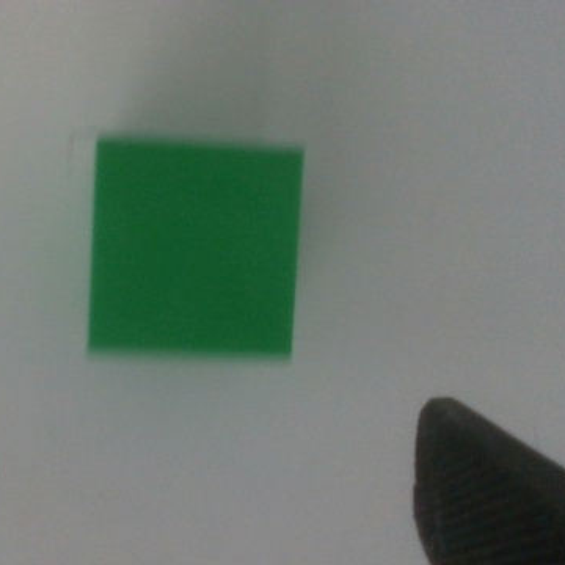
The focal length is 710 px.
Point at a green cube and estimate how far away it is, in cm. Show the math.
Position in the image: (195, 248)
Edges: (188, 355), (200, 141)
Size in the image = sqrt((200 - 188)^2 + (355 - 141)^2) = 214 px
Real size: about 4.8 cm
Depth = focal length * real size / size in the image = 710 * 4.8 / 214 = 15.9 cm
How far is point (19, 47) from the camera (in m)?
0.204
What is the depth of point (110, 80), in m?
0.207
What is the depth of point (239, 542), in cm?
21.9
